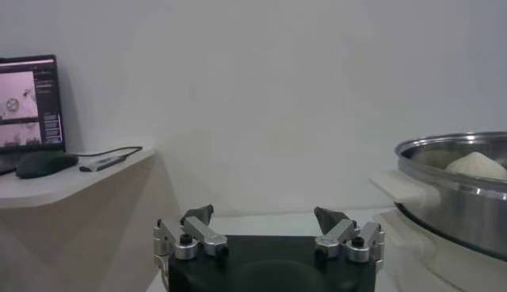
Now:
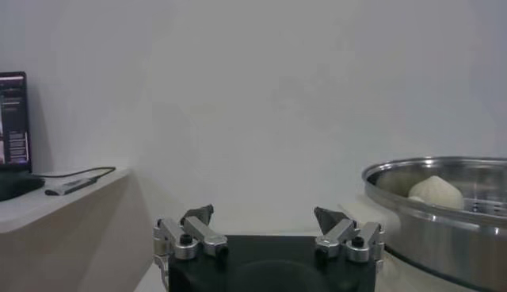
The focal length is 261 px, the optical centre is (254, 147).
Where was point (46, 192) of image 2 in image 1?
[80, 168]
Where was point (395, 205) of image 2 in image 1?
[434, 179]
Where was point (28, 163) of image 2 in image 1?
[62, 143]
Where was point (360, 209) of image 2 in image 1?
[395, 184]
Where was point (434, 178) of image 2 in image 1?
[475, 154]
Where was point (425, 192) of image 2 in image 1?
[466, 167]
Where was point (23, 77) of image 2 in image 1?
[53, 60]
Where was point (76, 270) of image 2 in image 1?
[110, 243]
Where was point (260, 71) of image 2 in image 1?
[284, 46]
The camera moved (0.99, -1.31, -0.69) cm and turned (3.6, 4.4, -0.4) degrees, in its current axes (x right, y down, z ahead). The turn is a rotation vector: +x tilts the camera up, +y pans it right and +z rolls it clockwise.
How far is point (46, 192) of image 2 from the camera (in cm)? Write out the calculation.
Match in image 1: (80, 168)
Lens distortion: small
Without the rotation = (80, 168) rotated by (-3.6, -4.4, 0.4) degrees = (48, 185)
Shift in y = 185 - 192 = -7 px, too small to triangulate
Depth ≈ 46.0 cm
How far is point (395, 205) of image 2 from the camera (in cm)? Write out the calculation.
Match in image 1: (434, 179)
Lens distortion: small
Without the rotation = (434, 179) rotated by (-3.6, -4.4, 0.4) degrees = (407, 195)
Shift in x = 407 - 395 = 12 px
Pixels from centre = 407 - 254 = 153 px
Depth = (focal length * move right - pixels from centre * move ahead) / shift = (261 * 0.99 - 153 * (-0.69)) / 12 = (258.39 - (-105.57)) / 12 = 363.96 / 12 = 30.3 cm
